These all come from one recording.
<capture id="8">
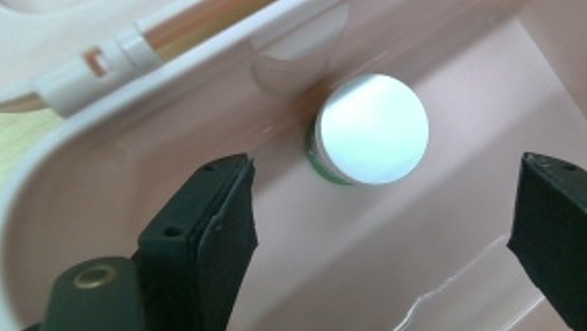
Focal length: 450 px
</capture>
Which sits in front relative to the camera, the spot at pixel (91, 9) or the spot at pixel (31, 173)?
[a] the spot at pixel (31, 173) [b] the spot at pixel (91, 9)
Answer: [a] the spot at pixel (31, 173)
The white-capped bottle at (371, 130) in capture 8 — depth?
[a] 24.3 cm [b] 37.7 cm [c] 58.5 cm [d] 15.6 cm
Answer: [d] 15.6 cm
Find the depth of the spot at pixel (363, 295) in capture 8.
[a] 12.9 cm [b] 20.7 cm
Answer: [b] 20.7 cm
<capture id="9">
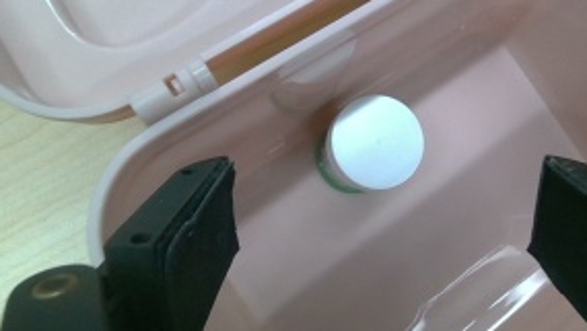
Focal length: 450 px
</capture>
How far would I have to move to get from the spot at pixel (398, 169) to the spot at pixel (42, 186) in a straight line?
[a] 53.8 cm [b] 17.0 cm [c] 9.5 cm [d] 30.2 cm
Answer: [b] 17.0 cm
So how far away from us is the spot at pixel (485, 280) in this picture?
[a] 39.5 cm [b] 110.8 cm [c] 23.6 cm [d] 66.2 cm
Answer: [c] 23.6 cm
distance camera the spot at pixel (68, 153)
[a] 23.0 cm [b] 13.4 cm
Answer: [a] 23.0 cm
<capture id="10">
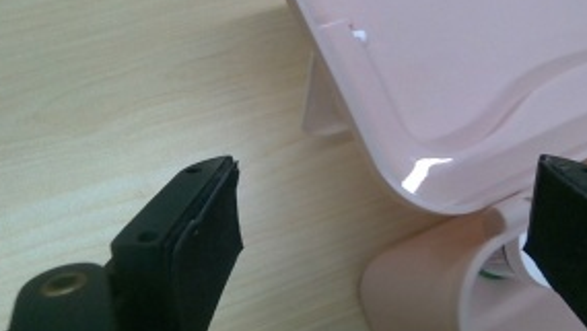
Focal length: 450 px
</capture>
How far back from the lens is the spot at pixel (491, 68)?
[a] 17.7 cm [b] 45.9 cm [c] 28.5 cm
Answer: [a] 17.7 cm
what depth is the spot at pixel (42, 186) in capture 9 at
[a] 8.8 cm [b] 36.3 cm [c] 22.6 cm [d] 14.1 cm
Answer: [c] 22.6 cm
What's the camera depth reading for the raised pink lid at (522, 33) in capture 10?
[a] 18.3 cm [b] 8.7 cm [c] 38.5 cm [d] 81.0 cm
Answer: [a] 18.3 cm
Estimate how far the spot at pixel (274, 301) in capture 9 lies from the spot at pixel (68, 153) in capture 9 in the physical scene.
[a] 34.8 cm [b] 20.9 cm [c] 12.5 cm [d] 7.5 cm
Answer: [c] 12.5 cm
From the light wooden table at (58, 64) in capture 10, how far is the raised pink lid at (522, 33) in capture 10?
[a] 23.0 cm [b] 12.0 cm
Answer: [a] 23.0 cm
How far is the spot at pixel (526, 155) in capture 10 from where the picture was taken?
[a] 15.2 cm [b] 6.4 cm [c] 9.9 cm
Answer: [a] 15.2 cm
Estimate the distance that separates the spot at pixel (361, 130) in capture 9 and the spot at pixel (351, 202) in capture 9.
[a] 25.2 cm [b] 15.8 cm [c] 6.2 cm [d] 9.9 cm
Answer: [c] 6.2 cm
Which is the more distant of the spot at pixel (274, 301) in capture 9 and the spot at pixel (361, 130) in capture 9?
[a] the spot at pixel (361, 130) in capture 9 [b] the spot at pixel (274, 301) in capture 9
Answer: [b] the spot at pixel (274, 301) in capture 9
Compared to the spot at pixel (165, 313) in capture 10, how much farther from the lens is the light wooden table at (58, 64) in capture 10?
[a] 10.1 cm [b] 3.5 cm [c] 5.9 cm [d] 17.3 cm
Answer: [d] 17.3 cm
